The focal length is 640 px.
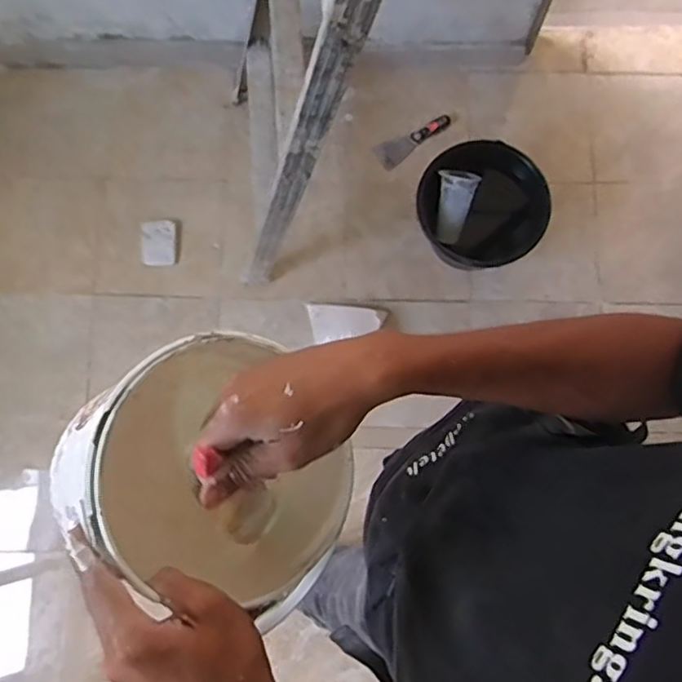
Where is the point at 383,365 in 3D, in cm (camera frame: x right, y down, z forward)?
(2.5, 1.4, 37.9)

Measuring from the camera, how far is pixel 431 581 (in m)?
0.401

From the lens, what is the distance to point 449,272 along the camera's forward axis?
1.465 m

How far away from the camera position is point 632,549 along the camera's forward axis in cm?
29.2

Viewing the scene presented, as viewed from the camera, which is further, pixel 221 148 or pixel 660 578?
pixel 221 148

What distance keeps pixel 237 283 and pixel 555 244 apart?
72.9 centimetres

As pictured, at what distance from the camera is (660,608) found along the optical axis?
0.258 metres

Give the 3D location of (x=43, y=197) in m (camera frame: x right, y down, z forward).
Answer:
(-0.693, -0.334, 1.488)

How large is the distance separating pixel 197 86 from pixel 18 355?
761 mm

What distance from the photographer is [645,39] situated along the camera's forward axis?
1.493m

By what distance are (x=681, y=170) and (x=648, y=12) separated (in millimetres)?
428

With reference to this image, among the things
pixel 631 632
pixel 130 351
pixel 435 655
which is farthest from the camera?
pixel 130 351

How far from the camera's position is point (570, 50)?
1487mm

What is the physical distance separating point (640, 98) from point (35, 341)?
4.866 feet

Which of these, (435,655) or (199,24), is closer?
(435,655)

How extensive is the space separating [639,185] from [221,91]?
1007 mm

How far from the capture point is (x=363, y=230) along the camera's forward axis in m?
1.475

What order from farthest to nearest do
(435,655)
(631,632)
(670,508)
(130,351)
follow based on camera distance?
(130,351), (435,655), (670,508), (631,632)

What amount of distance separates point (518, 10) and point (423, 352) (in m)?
1.248

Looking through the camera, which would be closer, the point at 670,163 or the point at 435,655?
the point at 435,655

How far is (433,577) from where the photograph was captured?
403 millimetres

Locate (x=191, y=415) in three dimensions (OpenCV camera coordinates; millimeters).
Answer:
(-136, 68, 579)

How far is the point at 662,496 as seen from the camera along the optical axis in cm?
30.8
